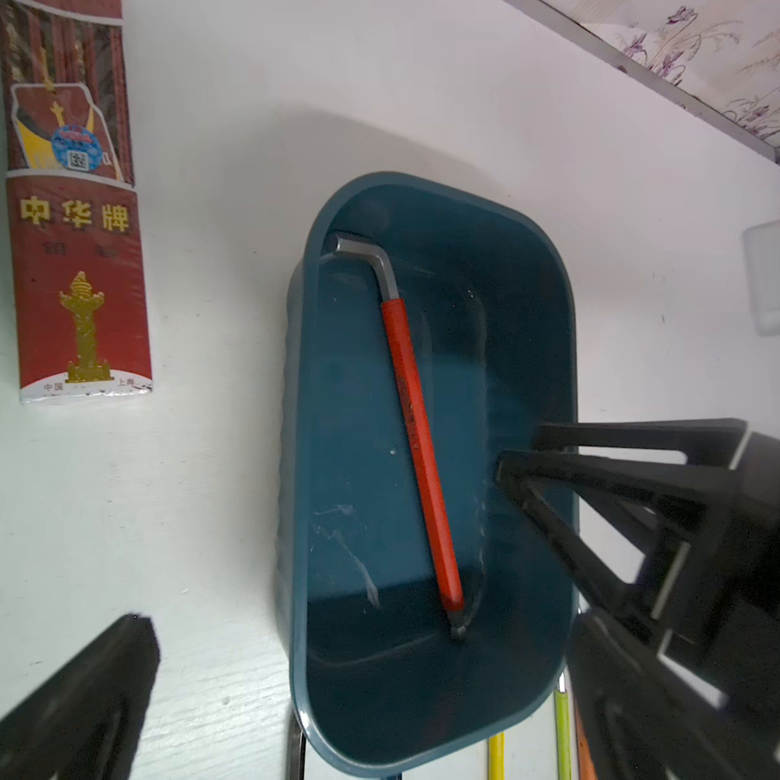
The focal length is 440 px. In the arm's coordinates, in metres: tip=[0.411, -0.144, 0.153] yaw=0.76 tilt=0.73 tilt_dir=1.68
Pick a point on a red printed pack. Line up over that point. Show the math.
Red printed pack: pixel (84, 350)
Where the gripper would land: (229, 515)
Error right in the image ≈ -0.065 m
Error up in the image ≈ 0.071 m
Image right, in the arm's axes = (cos(yaw), sin(yaw)) = (cos(0.76), sin(0.76)) = (0.725, 0.689)
Image up, in the arm's axes = (-sin(yaw), cos(yaw)) = (-0.689, 0.725)
Move = error right × image right + error up × image up = -0.065 × (0.725, 0.689) + 0.071 × (-0.689, 0.725) = (-0.096, 0.007) m
Target = tip + move = (0.411, -0.144) + (-0.096, 0.007) = (0.315, -0.137) m
Distance to move = √((-0.096)² + 0.007²) = 0.096 m
Lined up to begin with (within 0.02 m)? 0.096 ≥ 0.02, so no
